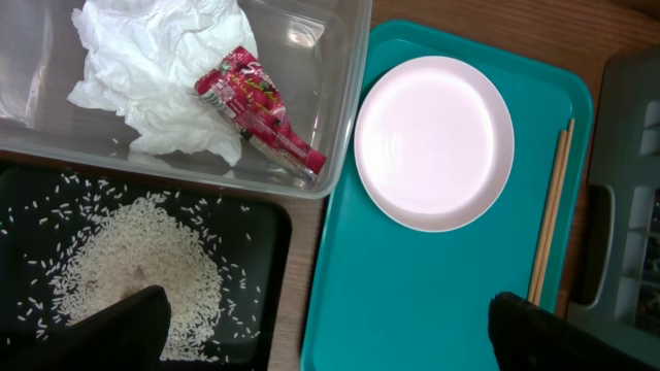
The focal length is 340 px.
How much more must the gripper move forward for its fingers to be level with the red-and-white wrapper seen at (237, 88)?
23.0 cm
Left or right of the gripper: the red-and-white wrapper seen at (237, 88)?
left
